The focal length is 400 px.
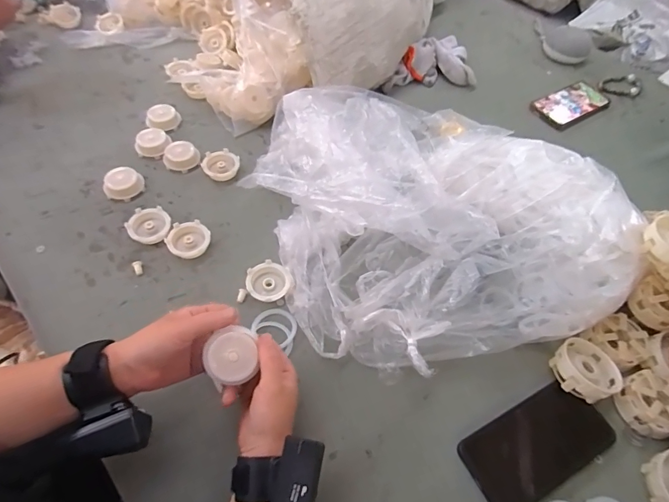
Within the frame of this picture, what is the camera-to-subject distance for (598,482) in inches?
15.93

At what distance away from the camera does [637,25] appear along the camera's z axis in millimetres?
2051

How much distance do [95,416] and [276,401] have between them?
0.15 meters

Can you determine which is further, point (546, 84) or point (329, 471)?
point (546, 84)

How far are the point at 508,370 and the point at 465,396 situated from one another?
65mm

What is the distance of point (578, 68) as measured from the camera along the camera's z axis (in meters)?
0.88

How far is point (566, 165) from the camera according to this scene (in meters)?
0.52

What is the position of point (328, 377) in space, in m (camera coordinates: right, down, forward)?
(-0.007, 0.142, 0.444)

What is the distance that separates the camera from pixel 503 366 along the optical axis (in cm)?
46.5

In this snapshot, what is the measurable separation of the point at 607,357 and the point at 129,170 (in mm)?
670

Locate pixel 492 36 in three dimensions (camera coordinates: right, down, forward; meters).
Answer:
(0.366, -0.495, 0.934)

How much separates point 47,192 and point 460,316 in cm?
58.5

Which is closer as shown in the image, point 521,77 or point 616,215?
point 616,215

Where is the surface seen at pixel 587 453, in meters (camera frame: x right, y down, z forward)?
(0.266, 0.213, 0.417)

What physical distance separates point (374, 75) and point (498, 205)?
32.7 cm

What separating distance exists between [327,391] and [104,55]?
0.76 metres

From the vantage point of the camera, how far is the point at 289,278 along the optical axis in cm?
50.0

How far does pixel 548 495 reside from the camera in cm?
39.2

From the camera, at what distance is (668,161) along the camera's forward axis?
72.3 centimetres

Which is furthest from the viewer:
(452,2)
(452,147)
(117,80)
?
(452,2)

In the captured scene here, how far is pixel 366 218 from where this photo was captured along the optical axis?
0.44 m

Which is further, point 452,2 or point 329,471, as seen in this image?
point 452,2

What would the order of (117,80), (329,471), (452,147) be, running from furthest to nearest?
(117,80) > (452,147) > (329,471)
